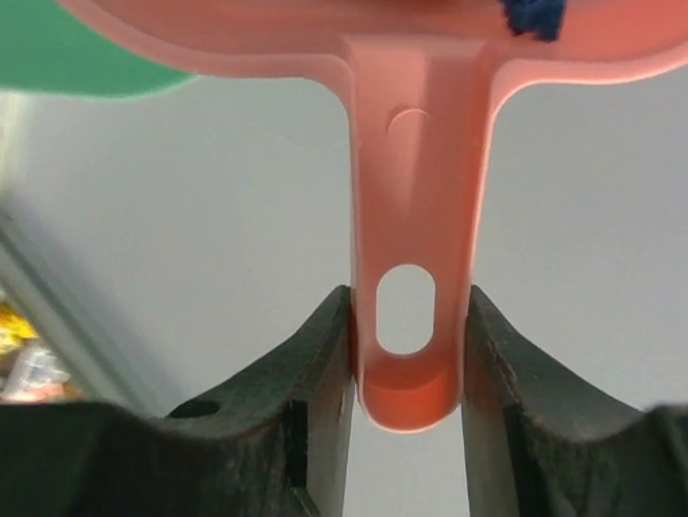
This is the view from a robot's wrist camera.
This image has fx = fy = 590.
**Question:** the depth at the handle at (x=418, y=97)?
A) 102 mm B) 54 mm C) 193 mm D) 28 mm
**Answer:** A)

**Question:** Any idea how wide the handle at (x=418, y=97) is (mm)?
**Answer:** 24 mm.

